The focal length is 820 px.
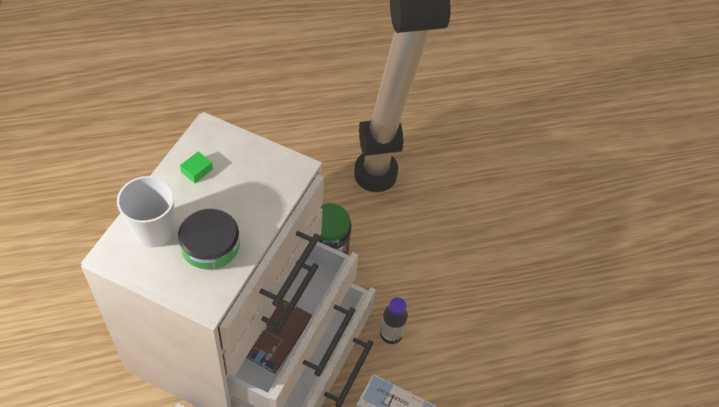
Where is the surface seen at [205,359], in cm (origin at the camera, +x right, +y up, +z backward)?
(-22.7, -23.1, -121.9)

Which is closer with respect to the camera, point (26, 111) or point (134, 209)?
point (134, 209)

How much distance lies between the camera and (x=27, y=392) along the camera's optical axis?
1.425 m

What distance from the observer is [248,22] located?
1.966 m

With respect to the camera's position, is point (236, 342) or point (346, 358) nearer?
point (236, 342)

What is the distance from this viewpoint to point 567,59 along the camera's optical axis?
6.449 feet

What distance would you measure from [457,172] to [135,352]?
769 millimetres

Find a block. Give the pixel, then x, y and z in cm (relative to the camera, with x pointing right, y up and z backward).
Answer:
(196, 167), at (-24.5, 5.4, -124.0)

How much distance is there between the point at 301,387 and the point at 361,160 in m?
0.499

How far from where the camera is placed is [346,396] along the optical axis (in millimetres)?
1406

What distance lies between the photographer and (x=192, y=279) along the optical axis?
3.786 ft

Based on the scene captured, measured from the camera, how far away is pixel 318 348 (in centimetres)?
149.3

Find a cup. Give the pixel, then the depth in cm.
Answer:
[147, 206], 118.6 cm

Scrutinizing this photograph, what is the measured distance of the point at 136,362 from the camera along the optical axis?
1.390 m

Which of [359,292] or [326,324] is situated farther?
[359,292]

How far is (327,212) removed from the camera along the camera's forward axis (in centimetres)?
152.1

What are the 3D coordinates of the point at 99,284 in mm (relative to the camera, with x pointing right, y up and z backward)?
(-370, -115, -1176)

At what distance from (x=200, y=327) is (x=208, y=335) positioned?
0.017 m

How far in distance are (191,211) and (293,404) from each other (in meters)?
0.421
